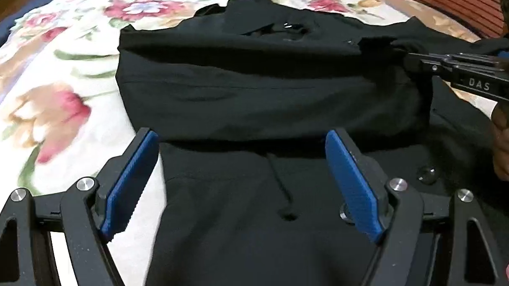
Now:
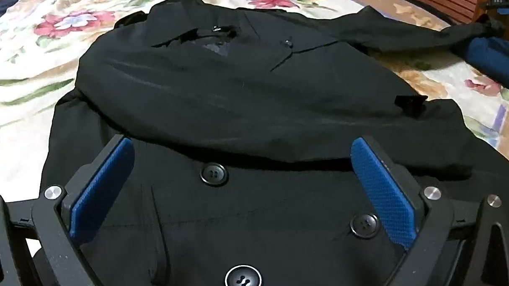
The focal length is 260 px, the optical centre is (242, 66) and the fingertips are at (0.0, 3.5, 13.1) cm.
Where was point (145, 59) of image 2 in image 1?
[224, 47]
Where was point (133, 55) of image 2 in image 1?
[218, 42]
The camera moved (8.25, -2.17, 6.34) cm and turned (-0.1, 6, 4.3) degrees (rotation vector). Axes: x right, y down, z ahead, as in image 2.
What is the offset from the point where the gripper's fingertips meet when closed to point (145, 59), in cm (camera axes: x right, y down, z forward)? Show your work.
Match in image 1: (224, 47)
Lens distortion: too large to triangulate
Estimated depth ≈ 33.6 cm
Right of the camera ≈ -13.2 cm
Down from the camera ≈ -0.9 cm
Offset = (right, down, depth) - fingertips = (-13.2, -0.9, 33.6) - (0.0, 3.5, 13.1) = (-13.2, -4.4, 20.5) cm
Would closing now pinch that exact spot? no
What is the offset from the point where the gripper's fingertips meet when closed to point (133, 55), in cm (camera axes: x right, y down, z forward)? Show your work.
Match in image 1: (218, 42)
Lens distortion: too large to triangulate
Estimated depth ≈ 33.7 cm
Right of the camera ≈ -15.1 cm
Down from the camera ≈ -1.4 cm
Offset = (right, down, depth) - fingertips = (-15.1, -1.4, 33.7) - (0.0, 3.5, 13.1) = (-15.1, -4.9, 20.6) cm
Would closing now pinch that exact spot? no
